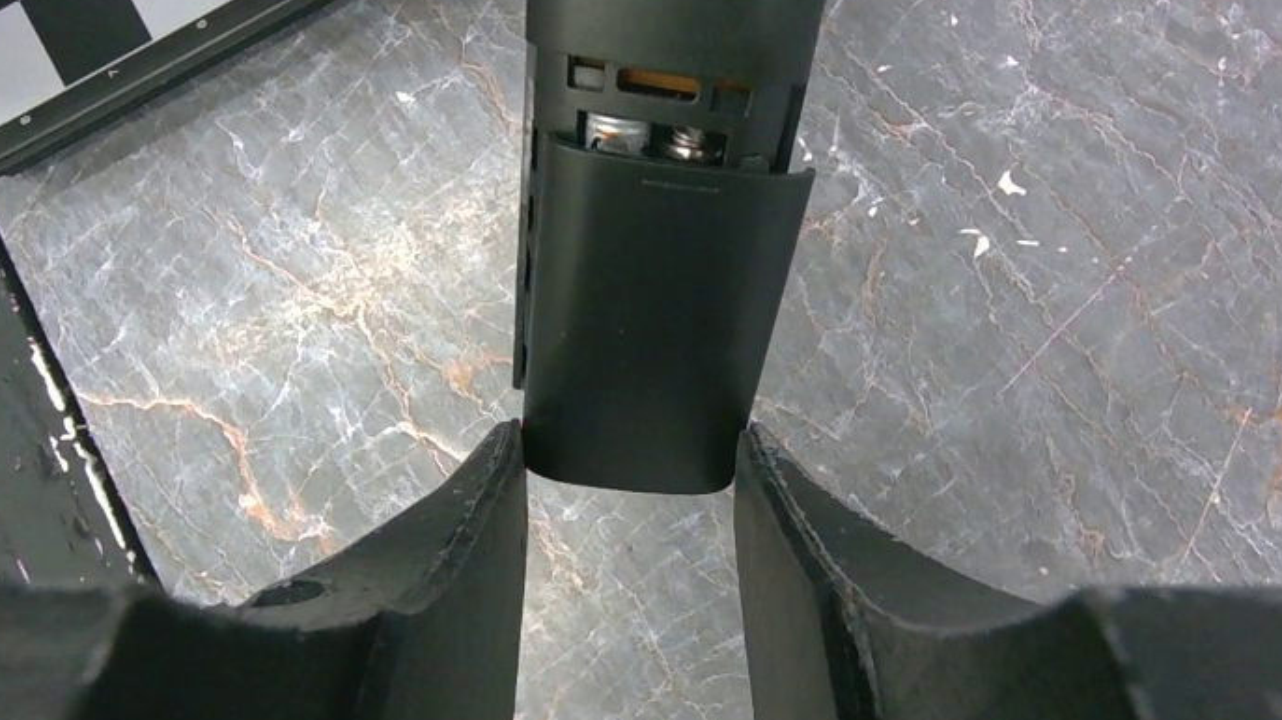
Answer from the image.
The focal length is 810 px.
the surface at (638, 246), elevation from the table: 7 in
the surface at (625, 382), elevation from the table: 7 in
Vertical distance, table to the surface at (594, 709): 0 in
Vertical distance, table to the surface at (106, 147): 0 in
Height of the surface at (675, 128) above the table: 7 in
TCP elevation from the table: 6 in
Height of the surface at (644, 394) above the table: 7 in
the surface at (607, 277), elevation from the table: 7 in
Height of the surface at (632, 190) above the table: 7 in
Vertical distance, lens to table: 12 in
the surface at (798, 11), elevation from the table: 8 in
